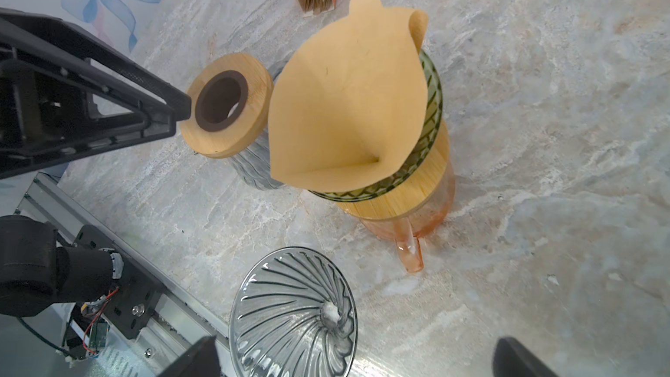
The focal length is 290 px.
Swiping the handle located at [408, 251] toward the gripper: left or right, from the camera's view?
left
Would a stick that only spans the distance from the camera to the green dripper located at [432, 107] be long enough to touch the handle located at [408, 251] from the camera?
no
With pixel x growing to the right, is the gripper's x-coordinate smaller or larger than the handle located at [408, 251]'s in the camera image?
smaller
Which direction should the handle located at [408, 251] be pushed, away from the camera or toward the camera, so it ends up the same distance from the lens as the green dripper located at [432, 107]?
toward the camera
